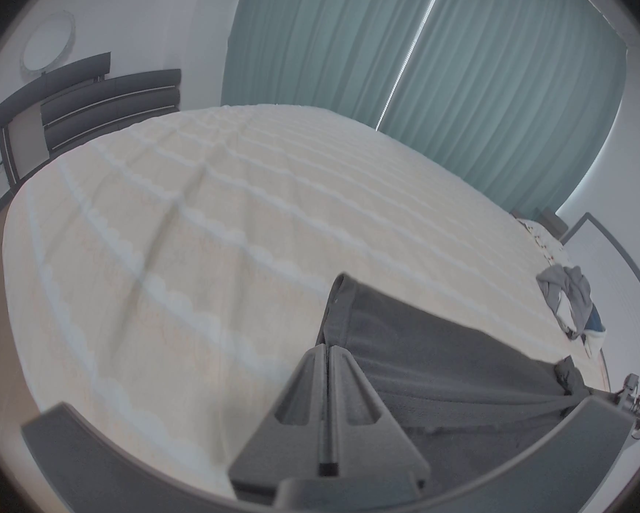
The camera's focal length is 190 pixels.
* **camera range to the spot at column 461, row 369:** 14 centimeters
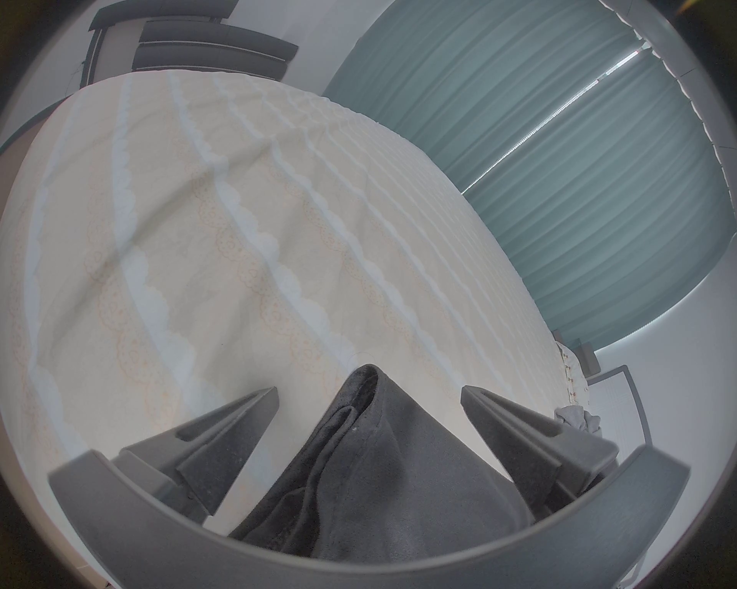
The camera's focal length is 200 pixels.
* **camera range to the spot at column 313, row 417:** 10 centimeters
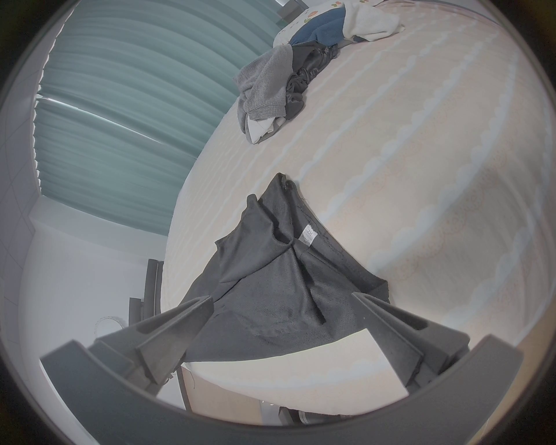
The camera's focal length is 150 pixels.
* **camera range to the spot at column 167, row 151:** 123 centimeters
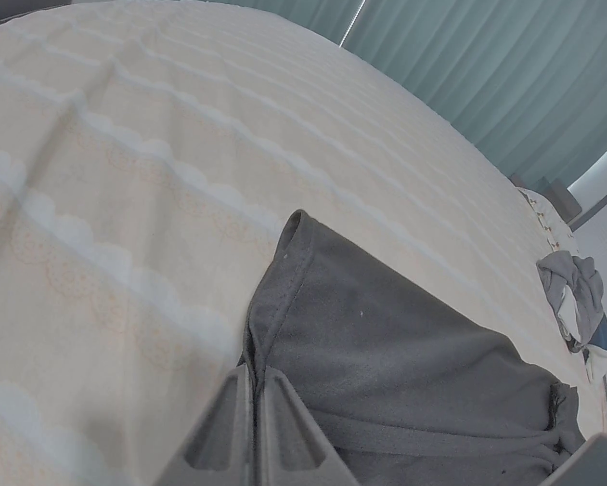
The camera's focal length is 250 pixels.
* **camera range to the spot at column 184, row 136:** 16 centimeters
